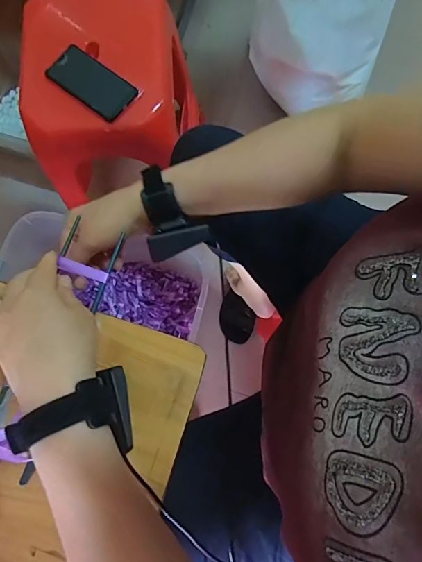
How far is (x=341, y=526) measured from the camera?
0.214 metres

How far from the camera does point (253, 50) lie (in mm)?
1025

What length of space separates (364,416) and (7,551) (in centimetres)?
32.0

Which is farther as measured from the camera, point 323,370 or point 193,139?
point 193,139

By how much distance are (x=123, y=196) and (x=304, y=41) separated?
0.717m

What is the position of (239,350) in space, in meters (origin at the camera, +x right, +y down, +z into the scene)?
(0.079, 0.195, 1.128)

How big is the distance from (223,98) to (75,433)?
151.7 centimetres

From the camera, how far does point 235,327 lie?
1.056 m

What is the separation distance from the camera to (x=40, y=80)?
70.0 centimetres

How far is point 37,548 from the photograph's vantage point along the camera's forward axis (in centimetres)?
33.7

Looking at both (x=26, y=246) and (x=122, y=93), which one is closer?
(x=122, y=93)

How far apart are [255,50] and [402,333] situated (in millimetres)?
1015

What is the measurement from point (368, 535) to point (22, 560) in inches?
11.59

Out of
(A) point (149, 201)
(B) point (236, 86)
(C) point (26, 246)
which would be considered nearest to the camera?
(A) point (149, 201)

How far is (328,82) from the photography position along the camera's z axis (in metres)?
1.003

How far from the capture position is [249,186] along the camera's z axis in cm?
39.3

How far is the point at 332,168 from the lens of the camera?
0.368 m

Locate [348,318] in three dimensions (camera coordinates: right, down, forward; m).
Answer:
(0.085, 0.023, 0.246)

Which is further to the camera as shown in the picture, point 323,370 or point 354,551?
point 323,370

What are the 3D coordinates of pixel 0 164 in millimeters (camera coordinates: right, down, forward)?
(-638, -354, 1207)

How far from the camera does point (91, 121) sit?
68.5 centimetres

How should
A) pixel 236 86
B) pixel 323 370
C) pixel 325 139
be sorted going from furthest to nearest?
pixel 236 86, pixel 325 139, pixel 323 370

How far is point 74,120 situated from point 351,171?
1.695 ft
